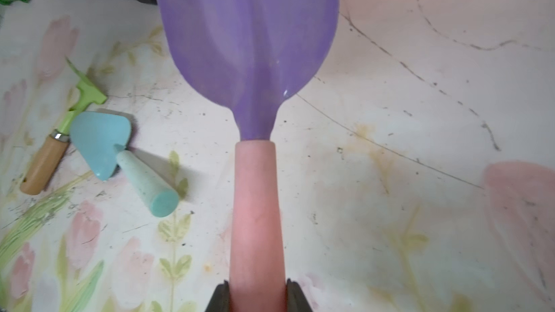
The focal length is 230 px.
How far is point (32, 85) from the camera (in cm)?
38.3
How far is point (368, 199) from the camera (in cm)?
16.0
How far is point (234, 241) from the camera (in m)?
0.09
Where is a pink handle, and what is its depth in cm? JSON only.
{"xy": [256, 275], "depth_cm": 8.0}
